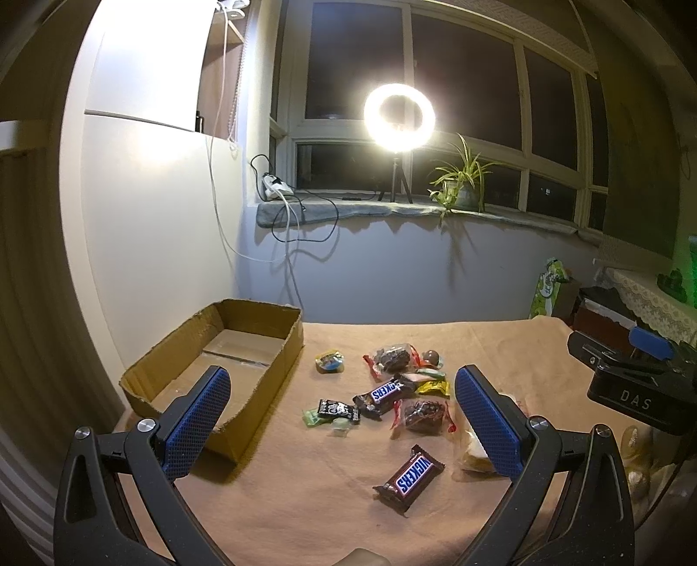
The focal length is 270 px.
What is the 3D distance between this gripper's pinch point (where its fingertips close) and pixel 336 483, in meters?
0.165

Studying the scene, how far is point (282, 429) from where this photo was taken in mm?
261

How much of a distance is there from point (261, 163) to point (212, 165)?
381mm

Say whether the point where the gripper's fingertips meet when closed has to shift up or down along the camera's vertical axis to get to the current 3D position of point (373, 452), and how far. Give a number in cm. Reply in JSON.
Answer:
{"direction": "down", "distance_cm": 13.6}

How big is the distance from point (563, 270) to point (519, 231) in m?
0.245

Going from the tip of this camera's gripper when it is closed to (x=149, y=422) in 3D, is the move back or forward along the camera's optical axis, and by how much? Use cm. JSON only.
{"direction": "back", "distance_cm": 7.0}

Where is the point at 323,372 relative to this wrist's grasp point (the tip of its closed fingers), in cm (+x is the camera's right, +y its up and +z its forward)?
(-2.7, -8.4, 22.9)

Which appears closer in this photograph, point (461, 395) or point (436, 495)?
point (461, 395)

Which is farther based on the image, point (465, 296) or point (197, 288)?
point (465, 296)

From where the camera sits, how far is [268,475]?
20.2 centimetres

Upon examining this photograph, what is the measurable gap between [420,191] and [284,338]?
1331 mm

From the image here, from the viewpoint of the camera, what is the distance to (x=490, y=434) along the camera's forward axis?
6.9cm

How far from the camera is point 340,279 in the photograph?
86.1cm

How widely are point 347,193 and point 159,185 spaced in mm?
1226

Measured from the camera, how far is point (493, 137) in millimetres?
1326

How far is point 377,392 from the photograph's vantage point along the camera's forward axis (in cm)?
29.5

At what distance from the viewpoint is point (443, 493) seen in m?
0.181

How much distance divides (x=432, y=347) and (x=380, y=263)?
18.07 inches

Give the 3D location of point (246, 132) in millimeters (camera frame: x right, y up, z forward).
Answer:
(-303, 488, 694)

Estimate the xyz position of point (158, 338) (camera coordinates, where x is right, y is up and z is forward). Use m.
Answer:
(-0.313, -0.086, 0.367)

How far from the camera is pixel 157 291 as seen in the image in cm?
36.8

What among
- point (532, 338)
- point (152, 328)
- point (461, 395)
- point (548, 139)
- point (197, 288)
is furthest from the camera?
point (548, 139)

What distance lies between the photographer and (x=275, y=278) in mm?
861

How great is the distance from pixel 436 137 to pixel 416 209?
913mm

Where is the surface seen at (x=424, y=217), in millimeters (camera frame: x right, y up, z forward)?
(256, 220, 789)

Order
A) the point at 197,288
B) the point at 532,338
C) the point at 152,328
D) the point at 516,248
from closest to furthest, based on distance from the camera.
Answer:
the point at 152,328, the point at 532,338, the point at 197,288, the point at 516,248

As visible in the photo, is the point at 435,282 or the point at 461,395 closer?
the point at 461,395
